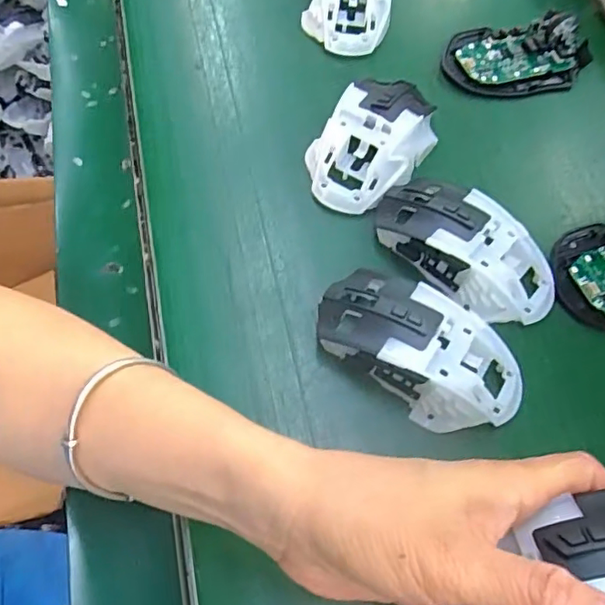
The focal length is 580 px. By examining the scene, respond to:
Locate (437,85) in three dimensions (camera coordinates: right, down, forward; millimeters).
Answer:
(103, -166, 445)

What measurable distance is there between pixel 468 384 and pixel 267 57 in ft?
0.953

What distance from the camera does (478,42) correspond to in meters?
0.443

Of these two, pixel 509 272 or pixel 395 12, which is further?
pixel 395 12

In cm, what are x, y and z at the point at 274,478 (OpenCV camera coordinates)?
(-1.0, 6.2, 20.4)

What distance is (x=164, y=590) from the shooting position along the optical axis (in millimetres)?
273

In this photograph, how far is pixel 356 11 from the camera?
0.445 m

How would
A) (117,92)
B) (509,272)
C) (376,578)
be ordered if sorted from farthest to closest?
(117,92) → (509,272) → (376,578)

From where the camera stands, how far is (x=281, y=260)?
14.08 inches

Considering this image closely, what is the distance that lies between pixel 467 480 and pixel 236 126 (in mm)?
300

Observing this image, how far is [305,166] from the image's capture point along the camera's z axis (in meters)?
0.390

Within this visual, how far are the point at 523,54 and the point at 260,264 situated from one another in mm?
269

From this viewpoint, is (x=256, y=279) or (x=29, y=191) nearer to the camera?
(x=256, y=279)

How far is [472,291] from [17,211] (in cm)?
67.8

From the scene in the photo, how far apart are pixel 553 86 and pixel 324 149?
199mm

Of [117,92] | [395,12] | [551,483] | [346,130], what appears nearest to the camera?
[551,483]

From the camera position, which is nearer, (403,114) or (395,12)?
(403,114)

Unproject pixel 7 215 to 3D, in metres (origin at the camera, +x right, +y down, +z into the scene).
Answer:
(-0.402, -0.118, 0.792)

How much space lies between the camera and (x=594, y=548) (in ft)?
0.617

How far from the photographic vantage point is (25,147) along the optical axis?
86.8cm

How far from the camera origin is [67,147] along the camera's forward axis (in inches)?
15.41

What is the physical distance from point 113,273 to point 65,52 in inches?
7.87

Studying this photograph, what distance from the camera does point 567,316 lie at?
1.137ft
